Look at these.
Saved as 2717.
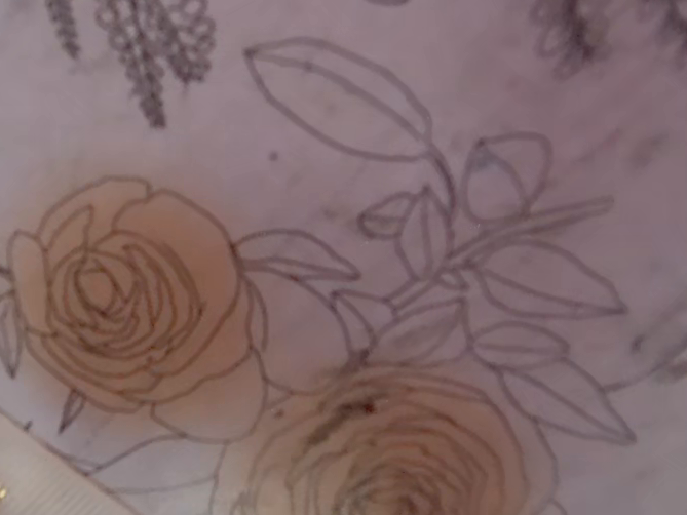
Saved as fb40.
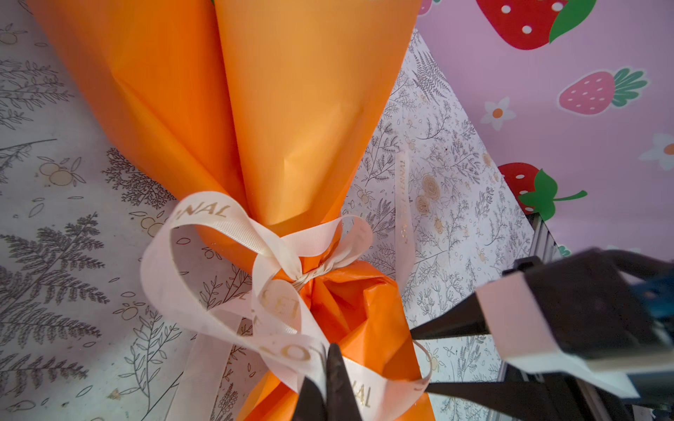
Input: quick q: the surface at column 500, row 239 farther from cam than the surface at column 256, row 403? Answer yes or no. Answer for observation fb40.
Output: yes
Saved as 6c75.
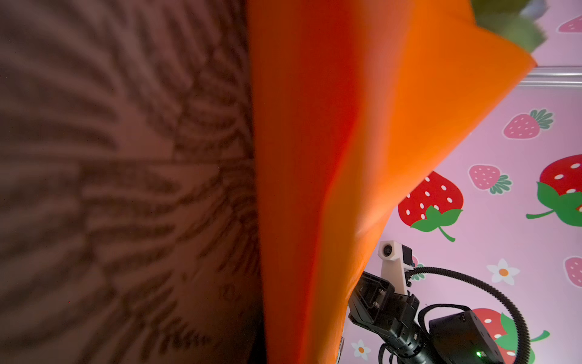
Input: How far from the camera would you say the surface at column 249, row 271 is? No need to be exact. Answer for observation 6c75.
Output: 72 millimetres
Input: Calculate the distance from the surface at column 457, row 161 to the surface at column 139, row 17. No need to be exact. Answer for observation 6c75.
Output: 785 millimetres
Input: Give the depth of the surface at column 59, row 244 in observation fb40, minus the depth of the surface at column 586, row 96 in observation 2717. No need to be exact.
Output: 67 millimetres
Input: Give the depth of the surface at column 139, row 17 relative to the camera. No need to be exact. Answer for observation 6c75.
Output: 29 millimetres
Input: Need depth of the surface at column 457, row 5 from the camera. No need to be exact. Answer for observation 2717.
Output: 69 millimetres
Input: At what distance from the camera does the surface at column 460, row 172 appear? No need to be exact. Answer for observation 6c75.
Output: 595 millimetres
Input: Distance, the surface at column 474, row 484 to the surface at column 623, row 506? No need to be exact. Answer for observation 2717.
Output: 20 millimetres
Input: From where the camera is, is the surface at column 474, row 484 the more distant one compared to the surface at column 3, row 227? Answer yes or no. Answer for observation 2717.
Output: yes
